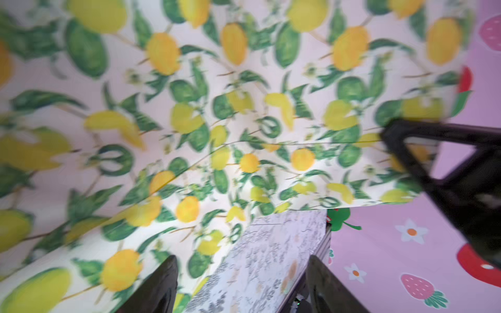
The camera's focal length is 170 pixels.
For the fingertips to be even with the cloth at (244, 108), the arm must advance 11.2 cm.
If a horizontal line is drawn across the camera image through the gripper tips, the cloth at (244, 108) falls above it.
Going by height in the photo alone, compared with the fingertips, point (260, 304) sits lower.
